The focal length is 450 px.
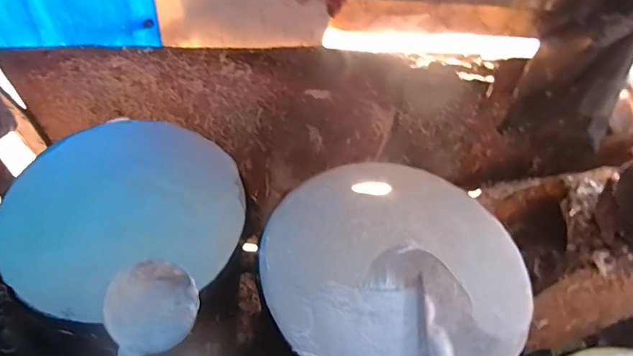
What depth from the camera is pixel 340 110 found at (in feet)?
3.251

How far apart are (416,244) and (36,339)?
2.963ft

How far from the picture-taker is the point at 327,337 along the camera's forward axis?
59.1 centimetres

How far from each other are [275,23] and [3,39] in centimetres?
55.3

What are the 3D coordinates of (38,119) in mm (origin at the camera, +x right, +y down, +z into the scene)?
(-673, -143, 1035)

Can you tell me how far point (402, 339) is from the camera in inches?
23.23

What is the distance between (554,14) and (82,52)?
0.842 meters

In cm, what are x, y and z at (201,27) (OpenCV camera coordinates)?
(-22.1, -28.4, 85.7)

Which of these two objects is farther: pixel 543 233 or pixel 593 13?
pixel 543 233

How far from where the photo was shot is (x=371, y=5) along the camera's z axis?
84.2cm

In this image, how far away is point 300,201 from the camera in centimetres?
71.5

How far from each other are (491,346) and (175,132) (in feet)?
1.903

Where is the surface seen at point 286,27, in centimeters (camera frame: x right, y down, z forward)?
(-6.1, -28.8, 89.3)

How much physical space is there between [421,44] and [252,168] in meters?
0.494

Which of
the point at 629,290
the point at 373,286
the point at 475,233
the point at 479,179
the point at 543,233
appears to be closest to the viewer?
the point at 373,286

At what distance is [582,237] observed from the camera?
0.797m

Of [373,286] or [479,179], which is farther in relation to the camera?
[479,179]

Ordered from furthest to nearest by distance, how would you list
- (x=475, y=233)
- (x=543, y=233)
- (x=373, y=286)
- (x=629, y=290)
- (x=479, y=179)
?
(x=479, y=179) > (x=543, y=233) > (x=629, y=290) > (x=475, y=233) > (x=373, y=286)

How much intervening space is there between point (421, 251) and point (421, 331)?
122 mm

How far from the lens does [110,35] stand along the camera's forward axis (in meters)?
0.885

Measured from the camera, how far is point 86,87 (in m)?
0.962

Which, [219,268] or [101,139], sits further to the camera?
[101,139]

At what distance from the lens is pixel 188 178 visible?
2.349 feet
